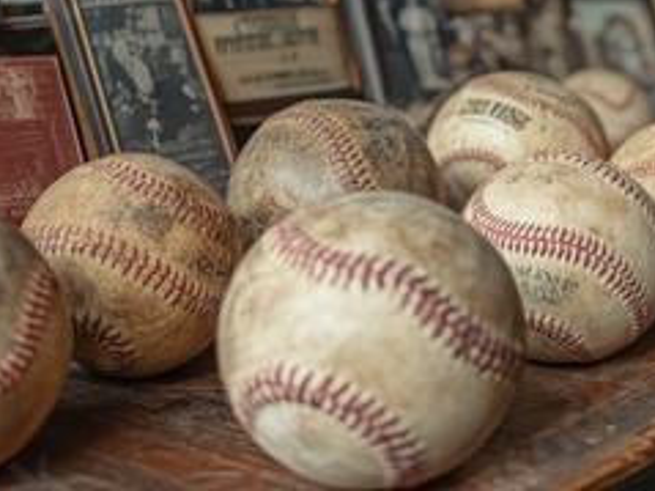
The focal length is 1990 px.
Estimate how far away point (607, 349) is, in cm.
69.0
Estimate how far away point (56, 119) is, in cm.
75.9
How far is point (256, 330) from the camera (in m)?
0.583
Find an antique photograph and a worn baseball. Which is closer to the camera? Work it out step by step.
Antique photograph: at (132, 50), depth ~ 78.7 cm
Worn baseball: at (138, 259), depth ~ 64.7 cm
Comparison: 64.7 < 78.7
Closer to the camera: worn baseball
